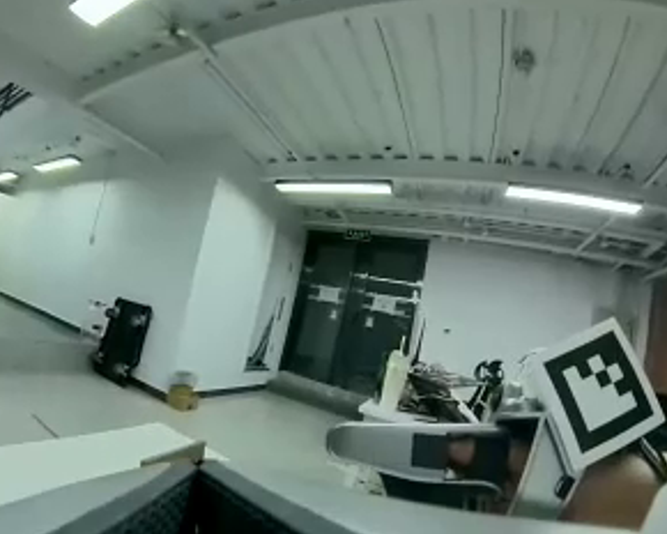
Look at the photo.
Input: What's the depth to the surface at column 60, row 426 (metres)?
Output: 1.59 meters
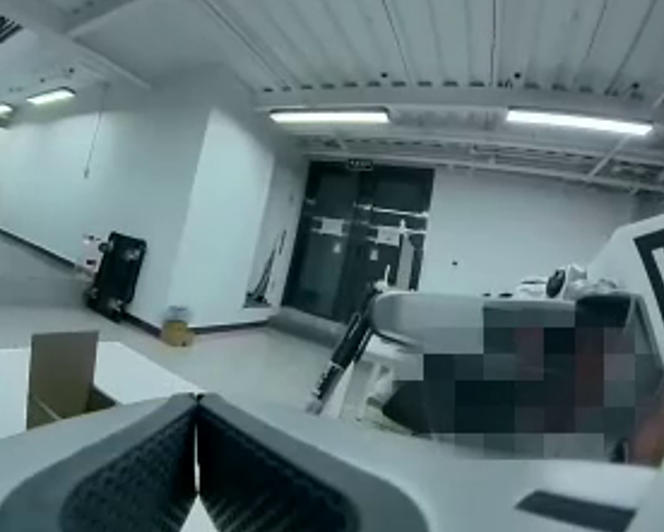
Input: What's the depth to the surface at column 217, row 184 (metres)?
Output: 3.36 meters
